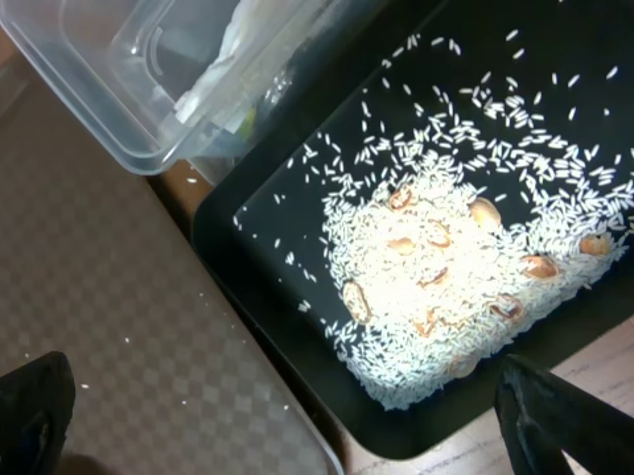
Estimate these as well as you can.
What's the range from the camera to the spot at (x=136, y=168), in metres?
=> 0.186
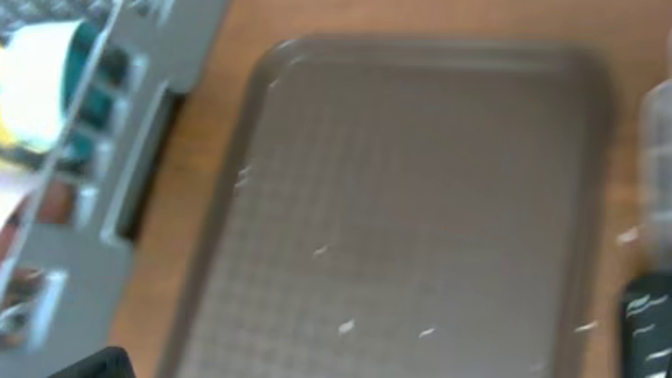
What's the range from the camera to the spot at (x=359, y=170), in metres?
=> 0.423
